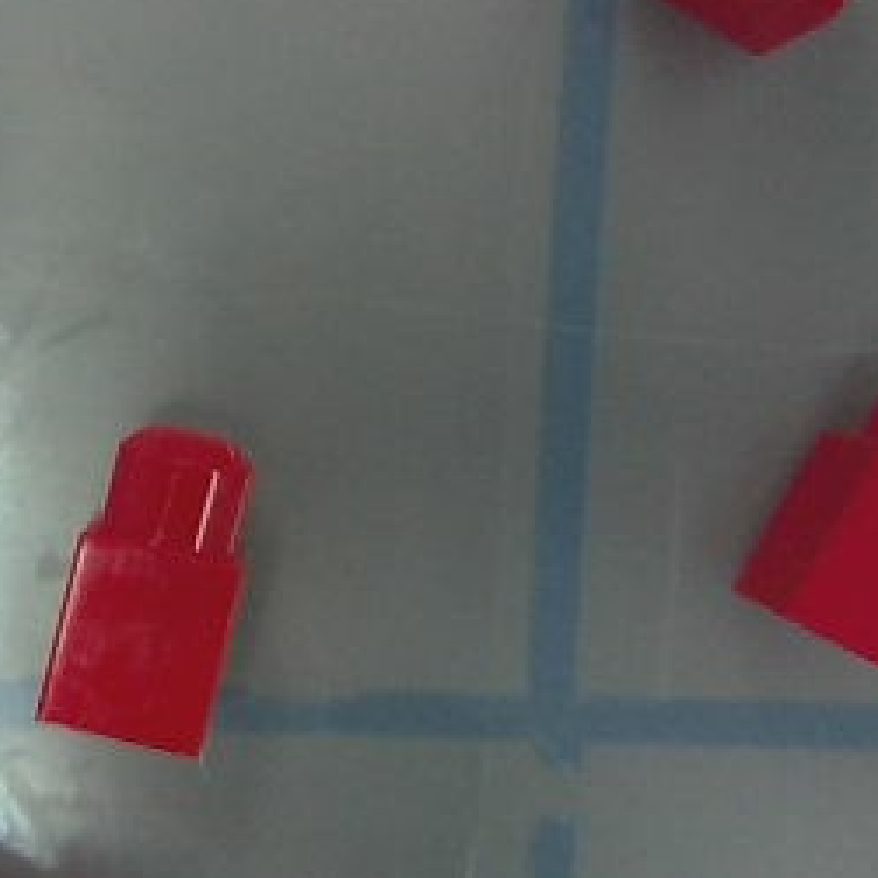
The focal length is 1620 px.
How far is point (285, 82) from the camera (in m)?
0.316
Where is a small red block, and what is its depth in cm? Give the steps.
Pixel: (155, 582)
Edges: (118, 736), (195, 434)
Size in the image = sqrt((195 - 118)**2 + (736 - 434)**2) = 312 px
Physical size ~ 5.7 cm
Distance = focal length * physical size / size in the image = 1620 * 5.7 / 312 = 29.6 cm
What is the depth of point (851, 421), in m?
0.324
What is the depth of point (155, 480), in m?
0.297
